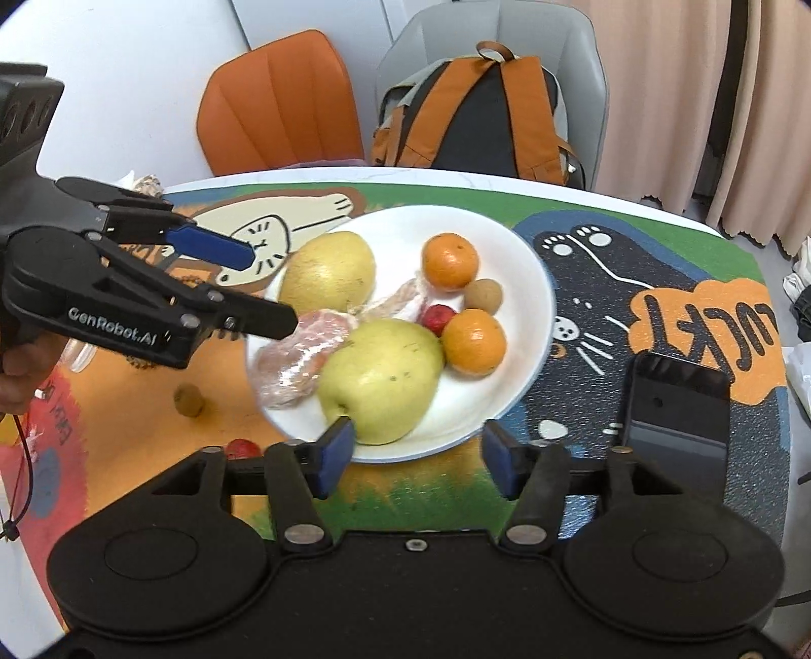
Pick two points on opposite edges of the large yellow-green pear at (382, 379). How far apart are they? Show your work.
Physical size ≈ 5.6 cm
Endpoints: (337, 350), (428, 408)
Size in pixels = sqrt((428 - 337)^2 + (408 - 350)^2) = 108 px
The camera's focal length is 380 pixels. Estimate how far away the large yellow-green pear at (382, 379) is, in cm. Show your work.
Distance from the camera = focal length * physical size / size in pixels = 380 * 5.6 / 108 = 19.7 cm
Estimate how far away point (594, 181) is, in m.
0.570
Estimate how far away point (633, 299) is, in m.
0.254
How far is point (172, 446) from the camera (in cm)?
25.6
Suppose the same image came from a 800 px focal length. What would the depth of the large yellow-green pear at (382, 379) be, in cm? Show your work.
Distance from the camera = focal length * physical size / size in pixels = 800 * 5.6 / 108 = 41.5 cm
